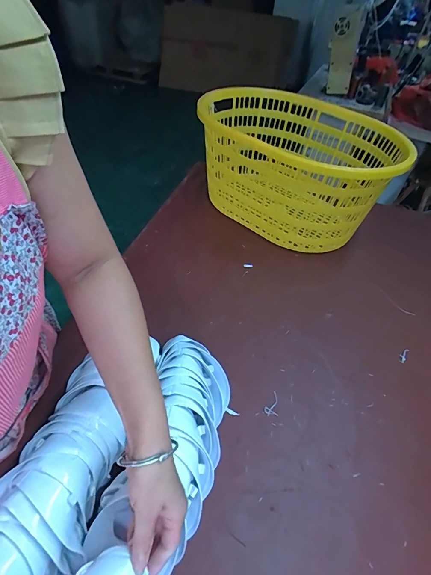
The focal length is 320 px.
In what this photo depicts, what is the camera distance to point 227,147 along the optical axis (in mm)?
880

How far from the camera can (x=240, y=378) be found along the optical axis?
2.154 feet

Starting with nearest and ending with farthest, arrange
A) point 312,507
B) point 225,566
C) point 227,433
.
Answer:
point 225,566 → point 312,507 → point 227,433

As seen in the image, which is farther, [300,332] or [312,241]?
[312,241]

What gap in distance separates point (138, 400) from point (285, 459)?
32.8cm

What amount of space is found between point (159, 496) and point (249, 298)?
0.53 m

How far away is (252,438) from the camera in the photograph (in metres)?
0.58

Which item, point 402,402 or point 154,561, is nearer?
point 154,561

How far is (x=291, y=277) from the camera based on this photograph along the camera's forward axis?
2.938ft

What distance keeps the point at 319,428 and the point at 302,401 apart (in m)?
0.05

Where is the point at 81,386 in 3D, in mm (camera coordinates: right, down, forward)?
(-215, 158, 522)

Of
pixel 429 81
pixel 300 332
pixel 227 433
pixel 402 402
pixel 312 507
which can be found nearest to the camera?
pixel 312 507

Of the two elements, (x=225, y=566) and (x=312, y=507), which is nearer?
(x=225, y=566)

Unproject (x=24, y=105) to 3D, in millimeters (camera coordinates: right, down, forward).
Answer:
(-126, -120, 214)

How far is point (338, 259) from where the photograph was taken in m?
0.92

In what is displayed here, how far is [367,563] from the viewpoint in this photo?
46.3 cm

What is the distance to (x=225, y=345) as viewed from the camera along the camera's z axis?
0.71 metres

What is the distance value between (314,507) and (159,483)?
0.30 meters

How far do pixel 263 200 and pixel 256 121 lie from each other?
0.42 metres

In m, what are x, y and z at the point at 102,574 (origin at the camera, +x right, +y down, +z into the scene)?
(-0.115, 0.294, 0.333)

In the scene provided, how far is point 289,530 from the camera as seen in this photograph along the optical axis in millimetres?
485

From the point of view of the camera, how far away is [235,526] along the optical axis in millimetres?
484

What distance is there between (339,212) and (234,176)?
0.31m
